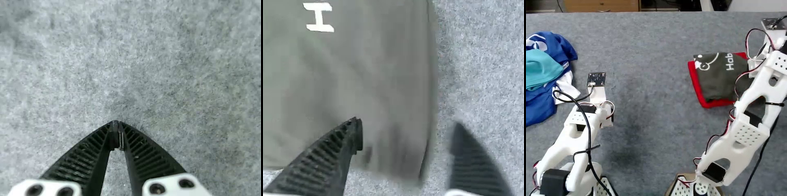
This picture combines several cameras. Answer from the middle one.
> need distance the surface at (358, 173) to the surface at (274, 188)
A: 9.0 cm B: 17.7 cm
B
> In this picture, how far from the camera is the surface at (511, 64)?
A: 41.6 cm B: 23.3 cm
B
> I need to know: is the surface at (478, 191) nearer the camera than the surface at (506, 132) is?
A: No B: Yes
B
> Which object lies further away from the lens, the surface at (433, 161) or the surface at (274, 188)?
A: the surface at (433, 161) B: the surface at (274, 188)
A
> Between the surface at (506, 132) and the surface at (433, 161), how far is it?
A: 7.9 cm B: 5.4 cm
A
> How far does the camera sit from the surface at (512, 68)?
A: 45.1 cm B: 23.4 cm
B
